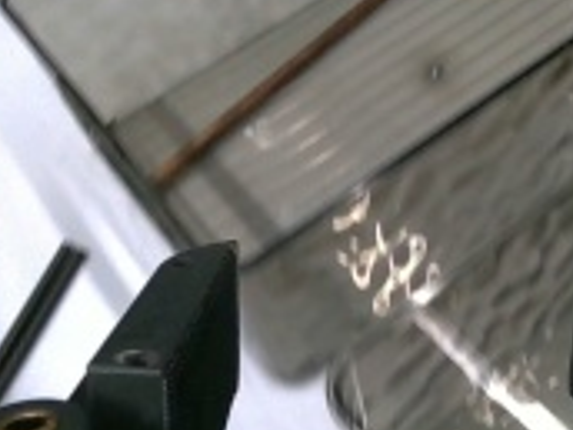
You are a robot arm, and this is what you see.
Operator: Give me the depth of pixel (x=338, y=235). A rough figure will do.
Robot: About 7 in
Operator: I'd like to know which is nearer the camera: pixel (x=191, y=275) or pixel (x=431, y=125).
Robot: Pixel (x=191, y=275)
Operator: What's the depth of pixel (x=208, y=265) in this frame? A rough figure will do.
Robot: About 4 in
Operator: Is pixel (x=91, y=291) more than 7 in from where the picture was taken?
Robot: Yes
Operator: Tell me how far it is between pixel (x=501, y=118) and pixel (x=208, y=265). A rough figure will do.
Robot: About 5 in
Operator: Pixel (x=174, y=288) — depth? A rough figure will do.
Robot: About 3 in
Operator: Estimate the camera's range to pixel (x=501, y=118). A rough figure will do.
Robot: About 8 in
